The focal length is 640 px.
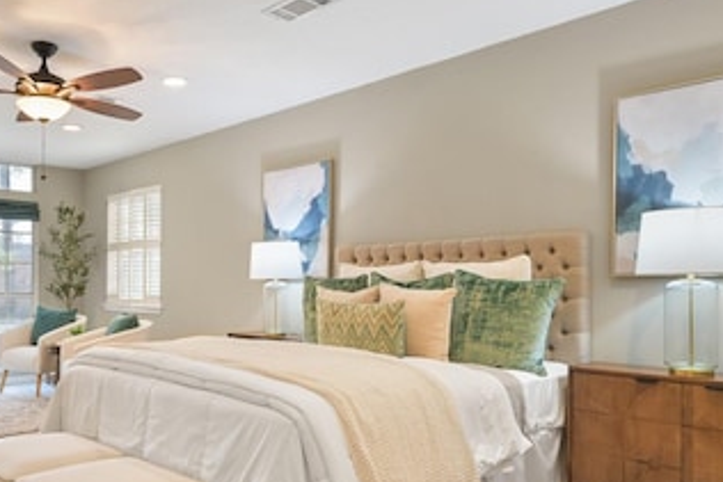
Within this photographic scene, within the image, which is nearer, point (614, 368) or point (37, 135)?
point (614, 368)

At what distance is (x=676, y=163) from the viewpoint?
3326 millimetres

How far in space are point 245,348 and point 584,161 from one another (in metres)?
1.99

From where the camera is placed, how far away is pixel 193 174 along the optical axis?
5837mm

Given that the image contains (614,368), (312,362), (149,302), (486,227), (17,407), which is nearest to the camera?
(312,362)

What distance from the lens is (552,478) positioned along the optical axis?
3.27 metres

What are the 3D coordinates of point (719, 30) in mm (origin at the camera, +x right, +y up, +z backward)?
(1527, 925, -3307)

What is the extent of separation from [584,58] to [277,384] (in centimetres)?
248

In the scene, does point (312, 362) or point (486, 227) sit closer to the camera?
point (312, 362)

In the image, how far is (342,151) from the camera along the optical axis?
4690 mm

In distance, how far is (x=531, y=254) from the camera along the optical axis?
145 inches

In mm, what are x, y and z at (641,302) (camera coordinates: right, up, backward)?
(1293, -309, -3429)

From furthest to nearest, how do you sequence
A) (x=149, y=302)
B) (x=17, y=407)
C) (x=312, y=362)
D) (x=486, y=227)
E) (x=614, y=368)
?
(x=149, y=302)
(x=17, y=407)
(x=486, y=227)
(x=614, y=368)
(x=312, y=362)

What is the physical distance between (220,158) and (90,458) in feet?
12.0

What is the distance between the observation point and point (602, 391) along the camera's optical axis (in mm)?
3144

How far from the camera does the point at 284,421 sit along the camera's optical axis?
1.98 meters

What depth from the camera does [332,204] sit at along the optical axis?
15.4 ft

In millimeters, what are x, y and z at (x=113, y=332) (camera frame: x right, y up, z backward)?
(-2257, -828, -5415)

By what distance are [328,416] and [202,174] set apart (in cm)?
414

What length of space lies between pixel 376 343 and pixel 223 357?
35.2 inches

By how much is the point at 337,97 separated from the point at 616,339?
7.99 feet

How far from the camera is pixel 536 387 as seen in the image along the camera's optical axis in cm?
307

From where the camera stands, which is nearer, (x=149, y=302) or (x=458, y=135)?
(x=458, y=135)
